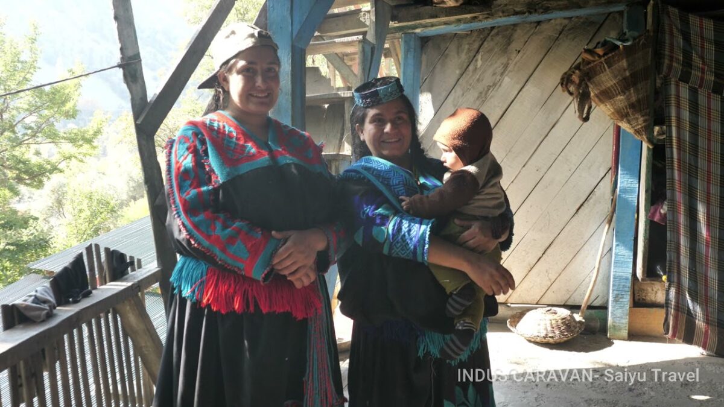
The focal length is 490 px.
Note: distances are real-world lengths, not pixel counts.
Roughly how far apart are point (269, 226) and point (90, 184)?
115ft

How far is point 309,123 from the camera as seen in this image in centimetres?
468

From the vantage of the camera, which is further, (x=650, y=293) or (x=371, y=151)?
(x=650, y=293)

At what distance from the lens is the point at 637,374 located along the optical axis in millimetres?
3244

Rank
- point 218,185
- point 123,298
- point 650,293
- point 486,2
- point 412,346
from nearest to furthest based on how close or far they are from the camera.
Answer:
point 218,185, point 412,346, point 123,298, point 486,2, point 650,293

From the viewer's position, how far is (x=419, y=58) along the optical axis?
401cm

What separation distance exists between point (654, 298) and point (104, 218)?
2268 cm

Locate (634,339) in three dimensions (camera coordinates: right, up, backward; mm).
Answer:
(2132, -1063, -3838)

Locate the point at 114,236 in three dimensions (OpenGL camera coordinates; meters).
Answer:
(-3.02, -0.40, -5.98)

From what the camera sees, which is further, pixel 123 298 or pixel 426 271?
pixel 123 298

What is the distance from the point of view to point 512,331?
3.95 meters

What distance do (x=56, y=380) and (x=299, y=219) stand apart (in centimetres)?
115

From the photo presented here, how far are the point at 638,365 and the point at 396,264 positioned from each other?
2.72 meters

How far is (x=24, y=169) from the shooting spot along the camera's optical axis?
609 inches

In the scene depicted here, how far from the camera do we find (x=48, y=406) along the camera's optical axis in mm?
2598

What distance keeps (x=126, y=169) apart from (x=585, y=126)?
36097 mm

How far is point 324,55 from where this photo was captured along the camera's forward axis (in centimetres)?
396

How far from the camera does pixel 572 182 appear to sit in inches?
155

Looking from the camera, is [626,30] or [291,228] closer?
[291,228]

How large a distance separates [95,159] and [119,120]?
3178 centimetres

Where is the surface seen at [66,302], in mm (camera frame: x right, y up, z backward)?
(-1105, -373, -1835)

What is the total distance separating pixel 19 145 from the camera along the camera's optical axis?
1588cm

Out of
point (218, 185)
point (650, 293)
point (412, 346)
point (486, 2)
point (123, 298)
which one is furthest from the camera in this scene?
point (650, 293)
